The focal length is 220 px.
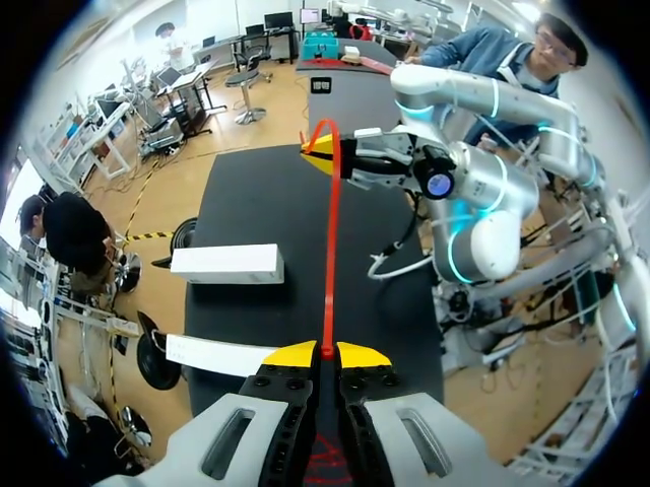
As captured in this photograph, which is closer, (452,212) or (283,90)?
(452,212)

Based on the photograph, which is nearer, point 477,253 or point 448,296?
point 477,253

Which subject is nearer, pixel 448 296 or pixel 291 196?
pixel 291 196

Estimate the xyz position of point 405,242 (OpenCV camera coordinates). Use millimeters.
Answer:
(222, -23, 603)

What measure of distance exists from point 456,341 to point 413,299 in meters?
0.886

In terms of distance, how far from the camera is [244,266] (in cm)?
43.5

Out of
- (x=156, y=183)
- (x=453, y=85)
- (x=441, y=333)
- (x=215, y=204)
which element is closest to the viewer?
(x=453, y=85)

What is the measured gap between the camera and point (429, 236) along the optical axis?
4.918ft

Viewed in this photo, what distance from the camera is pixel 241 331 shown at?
48.1cm

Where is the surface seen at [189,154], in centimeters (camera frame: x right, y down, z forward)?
(-152.6, -104.6, 180.1)

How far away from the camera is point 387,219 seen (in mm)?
631

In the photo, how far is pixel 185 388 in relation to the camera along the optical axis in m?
0.990

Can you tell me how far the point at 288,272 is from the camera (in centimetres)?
55.1

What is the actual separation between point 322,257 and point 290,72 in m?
3.773

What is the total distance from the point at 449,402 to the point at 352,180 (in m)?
1.577

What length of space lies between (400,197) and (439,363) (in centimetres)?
52.6

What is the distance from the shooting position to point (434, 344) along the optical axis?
488mm

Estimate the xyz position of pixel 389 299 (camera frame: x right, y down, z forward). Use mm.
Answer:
(155, 127, 535)

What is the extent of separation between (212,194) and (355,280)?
21.64 inches

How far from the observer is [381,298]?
534mm

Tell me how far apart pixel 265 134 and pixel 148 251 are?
159.1 cm

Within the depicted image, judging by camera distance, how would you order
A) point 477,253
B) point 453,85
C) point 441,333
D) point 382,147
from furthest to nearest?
1. point 441,333
2. point 453,85
3. point 477,253
4. point 382,147

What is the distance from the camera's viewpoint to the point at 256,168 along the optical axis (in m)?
0.692
